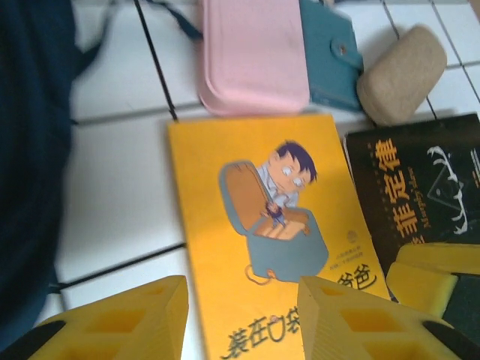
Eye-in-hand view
In the camera's image, would moving the black book straight to the right head it toward the teal wallet?
(1) yes
(2) no
=> 2
Numbering the items starting from the image's right edge, which gets number 1, the teal wallet or the black book?
(1) the black book
(2) the teal wallet
=> 1
Once the photo is flipped top to bottom, which side of the frame holds the tan pouch, left or right?
(1) right
(2) left
=> 1
